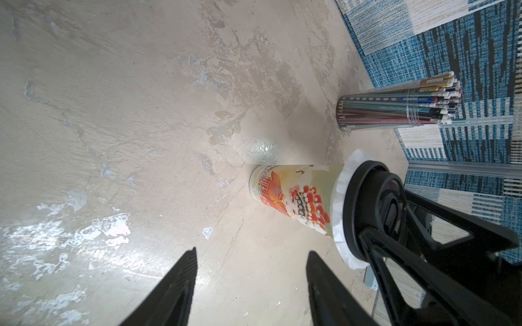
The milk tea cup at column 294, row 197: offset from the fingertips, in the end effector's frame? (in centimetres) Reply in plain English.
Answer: Using the gripper's own axes, the move from the fingertips to the milk tea cup at column 294, row 197 is 4.9 cm right, 4.8 cm down and 11.1 cm forward.
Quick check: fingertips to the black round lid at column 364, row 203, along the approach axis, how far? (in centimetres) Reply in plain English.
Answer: Ignoring sideways offset, the black round lid at column 364, row 203 is ahead of the fingertips along the approach axis by 6.6 cm.
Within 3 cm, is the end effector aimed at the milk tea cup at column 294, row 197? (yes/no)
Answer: no
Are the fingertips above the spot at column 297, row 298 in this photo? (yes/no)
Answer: Yes.
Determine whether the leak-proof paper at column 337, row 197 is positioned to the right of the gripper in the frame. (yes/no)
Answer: yes
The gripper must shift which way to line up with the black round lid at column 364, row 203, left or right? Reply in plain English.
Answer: To reach the black round lid at column 364, row 203, the hand has to go right.
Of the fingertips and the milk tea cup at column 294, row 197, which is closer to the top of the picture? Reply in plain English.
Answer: The milk tea cup at column 294, row 197 is nearer the top of the picture than the fingertips.
